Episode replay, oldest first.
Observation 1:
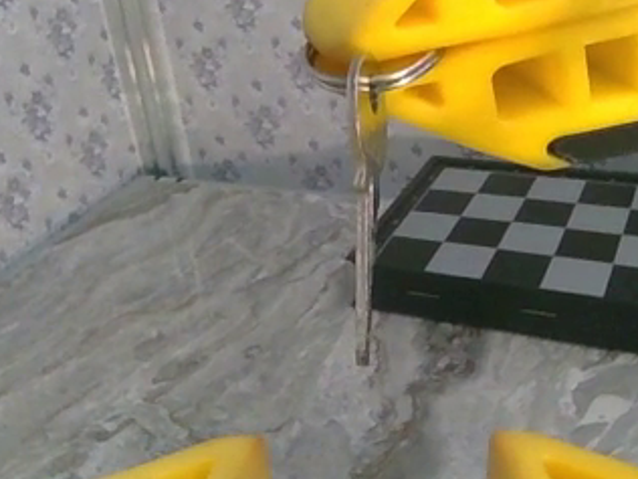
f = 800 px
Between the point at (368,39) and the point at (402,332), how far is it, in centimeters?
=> ~46.0 centimetres
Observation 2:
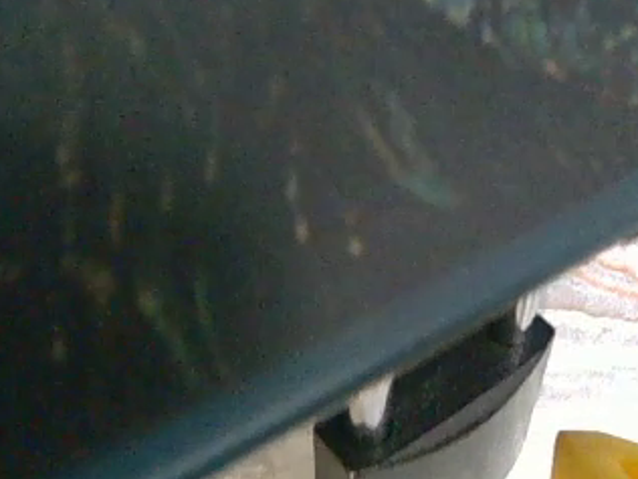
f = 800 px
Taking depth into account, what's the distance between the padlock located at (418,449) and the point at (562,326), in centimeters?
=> ~5.3 centimetres
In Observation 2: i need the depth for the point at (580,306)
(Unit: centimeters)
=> ~13.1 centimetres
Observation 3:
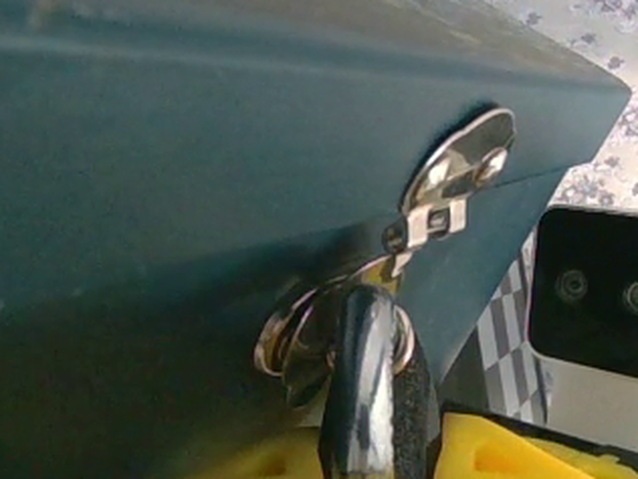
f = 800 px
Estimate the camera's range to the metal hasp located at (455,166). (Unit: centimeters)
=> ~9.3 centimetres
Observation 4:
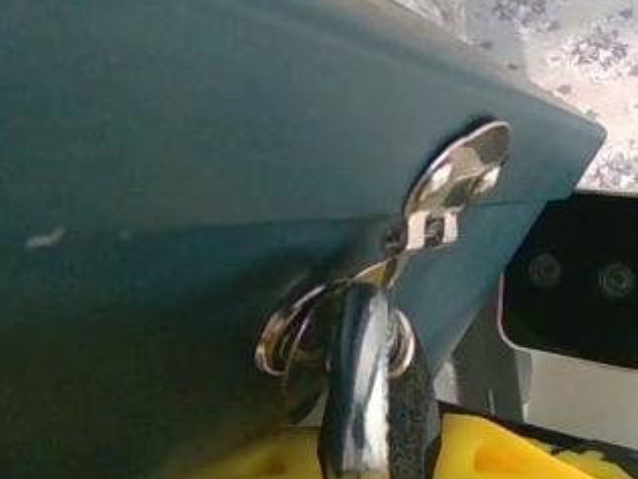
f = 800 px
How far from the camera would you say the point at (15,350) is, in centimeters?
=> ~6.6 centimetres
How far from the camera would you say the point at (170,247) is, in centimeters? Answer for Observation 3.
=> ~6.4 centimetres
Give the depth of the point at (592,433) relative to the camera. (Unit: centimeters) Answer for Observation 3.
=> ~21.6 centimetres
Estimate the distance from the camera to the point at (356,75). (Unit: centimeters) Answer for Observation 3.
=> ~6.6 centimetres
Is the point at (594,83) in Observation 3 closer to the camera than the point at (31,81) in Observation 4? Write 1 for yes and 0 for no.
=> 0
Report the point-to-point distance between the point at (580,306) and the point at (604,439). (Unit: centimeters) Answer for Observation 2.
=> ~4.8 centimetres
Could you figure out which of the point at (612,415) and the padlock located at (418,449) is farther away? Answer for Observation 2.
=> the point at (612,415)
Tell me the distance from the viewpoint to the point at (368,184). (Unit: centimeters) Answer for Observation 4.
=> ~9.0 centimetres
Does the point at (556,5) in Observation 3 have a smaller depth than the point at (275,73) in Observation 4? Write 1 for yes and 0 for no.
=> 0
